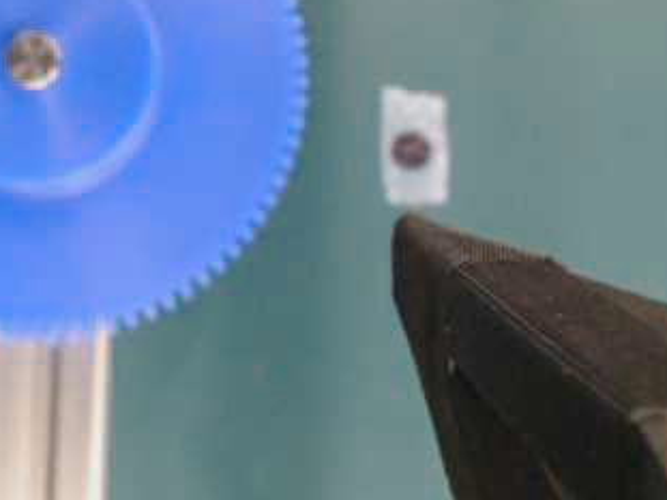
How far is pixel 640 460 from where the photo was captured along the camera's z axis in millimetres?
96

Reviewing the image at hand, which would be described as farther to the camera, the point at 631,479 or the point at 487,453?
the point at 487,453

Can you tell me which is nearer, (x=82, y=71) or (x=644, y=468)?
(x=644, y=468)

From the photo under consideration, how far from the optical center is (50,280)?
304 millimetres

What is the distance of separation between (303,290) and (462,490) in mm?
237

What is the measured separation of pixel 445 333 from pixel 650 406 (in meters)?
0.044

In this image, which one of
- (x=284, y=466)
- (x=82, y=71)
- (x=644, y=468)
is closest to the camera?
(x=644, y=468)

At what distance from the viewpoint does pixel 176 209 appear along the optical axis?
0.308 meters

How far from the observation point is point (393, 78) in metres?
0.387

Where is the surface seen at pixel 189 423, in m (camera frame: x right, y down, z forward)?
(-0.039, 0.047, 0.371)

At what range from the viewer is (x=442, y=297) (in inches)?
5.61

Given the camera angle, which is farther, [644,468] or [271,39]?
[271,39]

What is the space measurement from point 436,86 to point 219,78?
94 millimetres

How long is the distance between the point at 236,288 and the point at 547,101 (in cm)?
10.2

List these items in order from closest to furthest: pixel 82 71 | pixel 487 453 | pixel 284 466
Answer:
1. pixel 487 453
2. pixel 82 71
3. pixel 284 466

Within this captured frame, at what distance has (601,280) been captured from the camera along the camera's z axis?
1.275ft

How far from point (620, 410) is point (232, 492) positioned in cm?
27.9

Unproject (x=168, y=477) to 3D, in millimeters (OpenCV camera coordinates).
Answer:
(-45, 61, 369)

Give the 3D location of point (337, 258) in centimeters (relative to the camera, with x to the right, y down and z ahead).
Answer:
(0.1, 0.2, 38.0)

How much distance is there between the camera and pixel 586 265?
388 mm

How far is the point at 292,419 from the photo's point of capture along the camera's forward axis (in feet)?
1.229

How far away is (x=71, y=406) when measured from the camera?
0.361 metres
